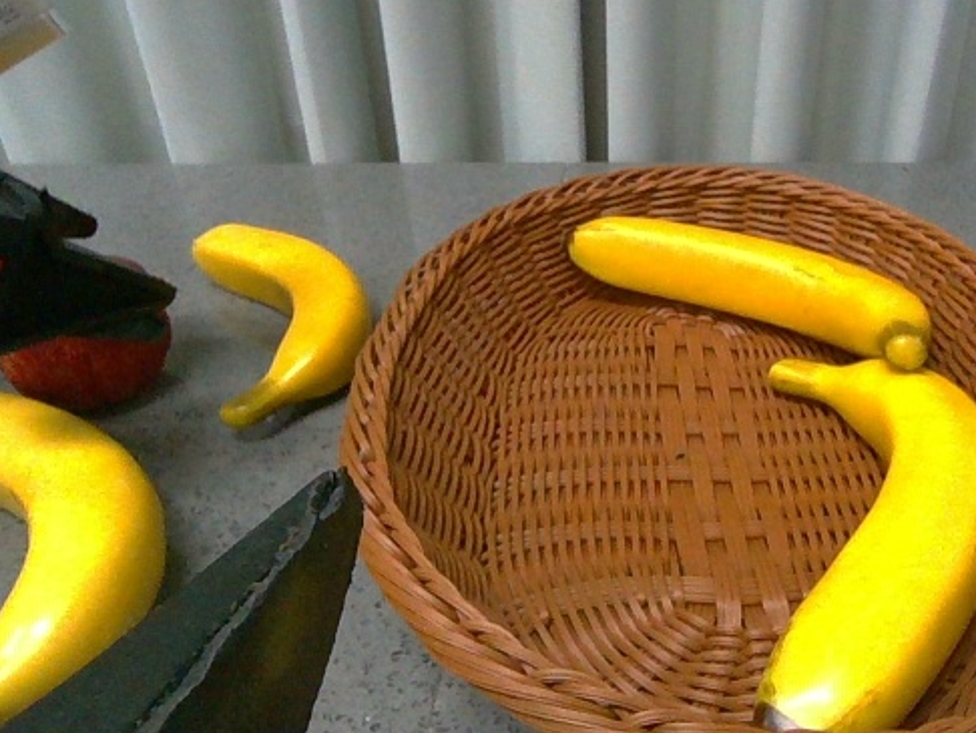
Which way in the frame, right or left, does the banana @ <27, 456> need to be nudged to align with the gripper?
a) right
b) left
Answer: a
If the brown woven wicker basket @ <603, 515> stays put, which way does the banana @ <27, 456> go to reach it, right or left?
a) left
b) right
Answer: b
